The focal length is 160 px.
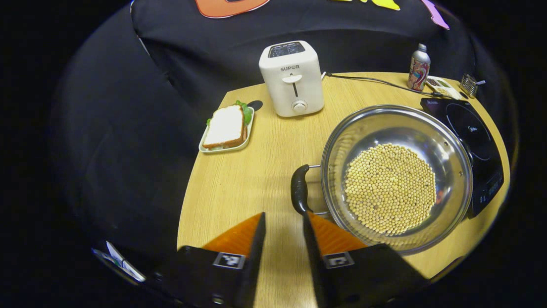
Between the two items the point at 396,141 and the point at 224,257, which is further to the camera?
the point at 396,141

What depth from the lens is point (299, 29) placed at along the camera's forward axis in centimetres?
36.0

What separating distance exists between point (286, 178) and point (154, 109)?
0.546m

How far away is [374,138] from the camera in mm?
244

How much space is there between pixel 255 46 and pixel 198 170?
0.478m

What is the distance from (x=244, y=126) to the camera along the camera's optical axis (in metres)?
0.366

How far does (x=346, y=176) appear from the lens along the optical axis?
0.791 ft

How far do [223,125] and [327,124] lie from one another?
0.806 feet

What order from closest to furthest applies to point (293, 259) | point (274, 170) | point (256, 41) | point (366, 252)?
point (366, 252), point (293, 259), point (274, 170), point (256, 41)

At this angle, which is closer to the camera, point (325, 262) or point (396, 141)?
point (325, 262)

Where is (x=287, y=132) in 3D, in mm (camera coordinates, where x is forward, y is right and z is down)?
(350, 31, -55)

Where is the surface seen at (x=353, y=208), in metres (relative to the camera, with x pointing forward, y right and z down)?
(0.211, 0.123, 0.098)

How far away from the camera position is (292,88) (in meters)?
0.294

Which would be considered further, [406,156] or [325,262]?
[406,156]

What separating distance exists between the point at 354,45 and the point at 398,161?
0.478m

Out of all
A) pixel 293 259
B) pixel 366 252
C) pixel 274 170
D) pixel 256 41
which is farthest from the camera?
pixel 256 41

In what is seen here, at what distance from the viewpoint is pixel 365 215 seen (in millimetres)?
196

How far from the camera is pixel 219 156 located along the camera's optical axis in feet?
1.197

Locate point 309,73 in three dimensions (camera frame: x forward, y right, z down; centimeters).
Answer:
(26.5, 6.7, -17.7)

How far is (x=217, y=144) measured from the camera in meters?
0.343

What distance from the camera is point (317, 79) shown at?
0.281 meters

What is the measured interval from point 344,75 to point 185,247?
616 mm
